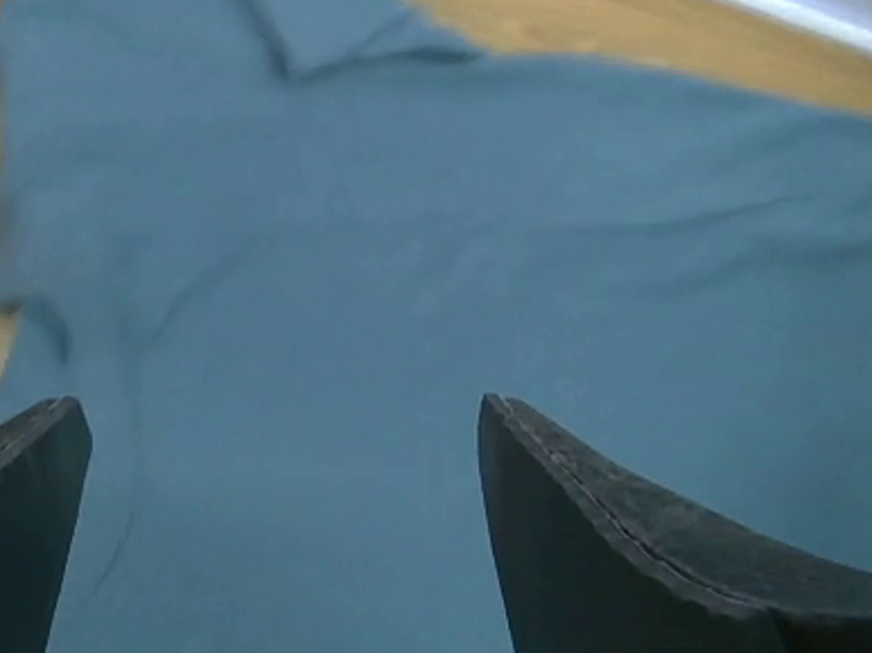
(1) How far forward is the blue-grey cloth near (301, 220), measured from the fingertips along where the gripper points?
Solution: approx. 217 mm
